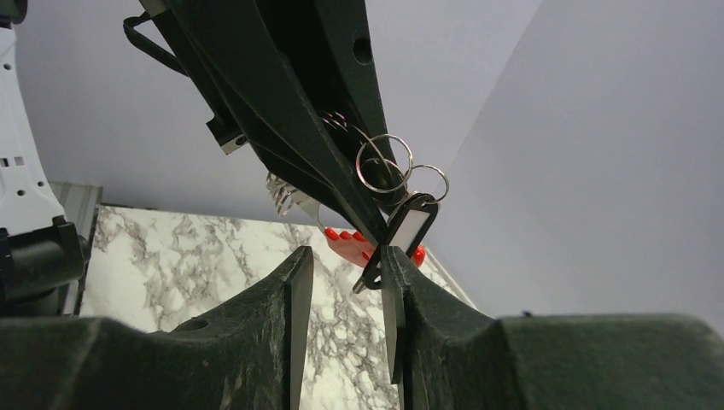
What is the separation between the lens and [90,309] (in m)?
0.469

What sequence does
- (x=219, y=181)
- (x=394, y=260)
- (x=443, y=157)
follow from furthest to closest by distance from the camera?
(x=443, y=157) → (x=219, y=181) → (x=394, y=260)

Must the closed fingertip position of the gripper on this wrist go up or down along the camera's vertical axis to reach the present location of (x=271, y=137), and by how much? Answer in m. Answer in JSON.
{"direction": "up", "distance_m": 0.049}

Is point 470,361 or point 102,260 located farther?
point 102,260

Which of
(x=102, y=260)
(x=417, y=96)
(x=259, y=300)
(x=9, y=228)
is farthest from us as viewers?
(x=417, y=96)

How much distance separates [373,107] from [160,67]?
573mm

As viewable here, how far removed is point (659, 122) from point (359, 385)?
62.0 cm

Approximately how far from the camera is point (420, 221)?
0.155 meters

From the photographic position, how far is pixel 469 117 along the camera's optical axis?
90.1cm

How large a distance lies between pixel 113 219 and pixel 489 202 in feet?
2.441

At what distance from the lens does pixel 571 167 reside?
0.692 metres

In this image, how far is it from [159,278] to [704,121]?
83.5cm

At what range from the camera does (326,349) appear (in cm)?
57.3

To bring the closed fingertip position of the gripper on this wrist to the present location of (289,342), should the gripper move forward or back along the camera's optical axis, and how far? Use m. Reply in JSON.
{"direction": "back", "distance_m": 0.048}

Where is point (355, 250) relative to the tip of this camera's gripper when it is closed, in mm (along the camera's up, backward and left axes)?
(-5, -48, -2)

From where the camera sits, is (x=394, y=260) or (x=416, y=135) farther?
(x=416, y=135)

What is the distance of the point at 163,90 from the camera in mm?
601

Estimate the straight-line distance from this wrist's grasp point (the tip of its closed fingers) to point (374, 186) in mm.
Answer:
30

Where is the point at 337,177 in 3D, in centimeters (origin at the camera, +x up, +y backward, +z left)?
(1.2, -14.5, 1.1)

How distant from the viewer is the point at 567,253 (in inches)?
27.07

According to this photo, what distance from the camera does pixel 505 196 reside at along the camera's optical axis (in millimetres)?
812

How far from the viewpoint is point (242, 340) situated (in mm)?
65

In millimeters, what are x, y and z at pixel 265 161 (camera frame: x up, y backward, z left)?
(23, -182, 49)

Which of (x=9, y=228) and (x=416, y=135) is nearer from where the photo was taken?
(x=9, y=228)

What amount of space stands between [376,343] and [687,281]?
1.569 feet

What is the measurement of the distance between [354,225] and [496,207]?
72.6cm

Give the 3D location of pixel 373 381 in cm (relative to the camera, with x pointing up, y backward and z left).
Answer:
(-26.5, -56.2, -1.3)
